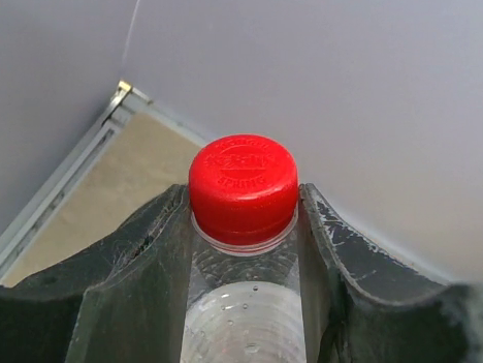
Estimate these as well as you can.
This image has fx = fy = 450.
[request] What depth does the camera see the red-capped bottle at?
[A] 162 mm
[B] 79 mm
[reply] A
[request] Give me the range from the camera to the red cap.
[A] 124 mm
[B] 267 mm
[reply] A
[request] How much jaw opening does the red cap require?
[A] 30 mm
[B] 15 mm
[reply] A
